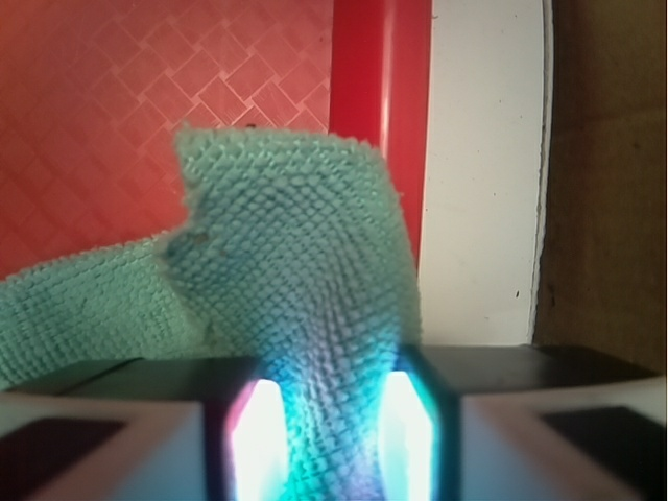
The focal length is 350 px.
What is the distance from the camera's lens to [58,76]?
72 millimetres

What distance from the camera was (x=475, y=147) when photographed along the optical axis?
0.091m

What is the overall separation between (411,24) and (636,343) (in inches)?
3.69

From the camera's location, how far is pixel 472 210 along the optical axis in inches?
3.71

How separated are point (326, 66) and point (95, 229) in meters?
0.066

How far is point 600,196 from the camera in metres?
0.085

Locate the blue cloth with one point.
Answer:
(292,239)

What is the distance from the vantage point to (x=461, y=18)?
0.085 m

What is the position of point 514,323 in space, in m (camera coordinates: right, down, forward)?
(0.060, 0.021, 0.102)

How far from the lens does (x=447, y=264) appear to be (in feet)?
0.314

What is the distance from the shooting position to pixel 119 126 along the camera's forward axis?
76mm

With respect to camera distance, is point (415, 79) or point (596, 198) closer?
point (415, 79)

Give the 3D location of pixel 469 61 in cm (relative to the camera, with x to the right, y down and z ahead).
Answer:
(4.0, -5.1, 8.7)

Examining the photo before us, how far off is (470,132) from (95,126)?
93mm

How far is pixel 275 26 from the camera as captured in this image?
0.077 m

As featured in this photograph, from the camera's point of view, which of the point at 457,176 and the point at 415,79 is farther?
the point at 457,176
